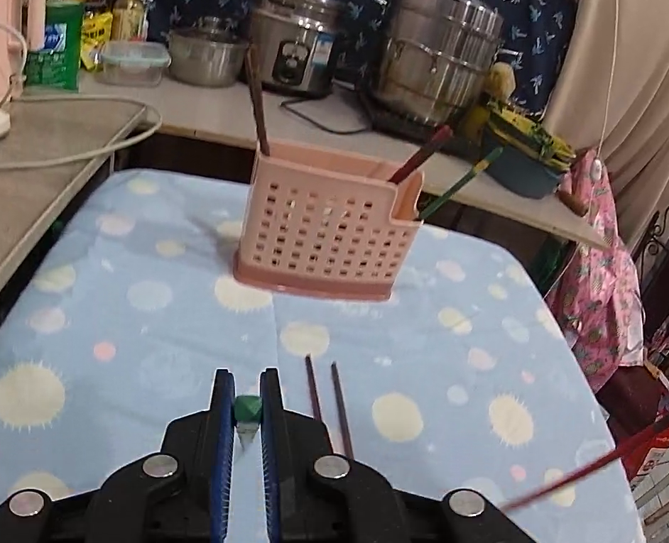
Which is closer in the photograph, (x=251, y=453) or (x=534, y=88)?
(x=251, y=453)

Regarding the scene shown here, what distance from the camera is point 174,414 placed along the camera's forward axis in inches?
12.41

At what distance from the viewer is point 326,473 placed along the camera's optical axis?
0.075 m

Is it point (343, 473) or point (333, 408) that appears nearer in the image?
point (343, 473)

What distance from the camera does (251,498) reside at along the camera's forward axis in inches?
11.09

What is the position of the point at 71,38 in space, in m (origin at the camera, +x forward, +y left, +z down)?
(0.593, 0.448, -0.424)

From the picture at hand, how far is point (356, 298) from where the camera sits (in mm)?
501

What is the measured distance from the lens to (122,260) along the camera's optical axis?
1.405ft

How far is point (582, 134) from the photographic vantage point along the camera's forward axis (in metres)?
1.196

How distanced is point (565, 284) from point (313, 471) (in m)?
1.171

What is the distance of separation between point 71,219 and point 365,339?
0.377 meters

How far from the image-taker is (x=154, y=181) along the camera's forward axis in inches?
22.97

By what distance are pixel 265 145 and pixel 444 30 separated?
25.85 inches

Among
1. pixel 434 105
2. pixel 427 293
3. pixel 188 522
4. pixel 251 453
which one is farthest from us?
pixel 434 105

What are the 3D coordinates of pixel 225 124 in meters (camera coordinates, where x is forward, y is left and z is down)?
(0.731, 0.188, -0.264)

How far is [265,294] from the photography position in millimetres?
461

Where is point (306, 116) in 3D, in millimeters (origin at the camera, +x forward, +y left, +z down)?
(896, 52, -332)

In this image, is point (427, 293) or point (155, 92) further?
point (155, 92)

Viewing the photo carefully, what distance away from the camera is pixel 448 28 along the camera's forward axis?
80.9cm

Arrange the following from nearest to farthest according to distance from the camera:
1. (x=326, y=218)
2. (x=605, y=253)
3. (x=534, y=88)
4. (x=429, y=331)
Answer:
(x=326, y=218), (x=429, y=331), (x=605, y=253), (x=534, y=88)

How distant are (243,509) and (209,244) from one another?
315 mm

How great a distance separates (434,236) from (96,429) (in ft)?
1.842

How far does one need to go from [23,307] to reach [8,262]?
2.38 inches
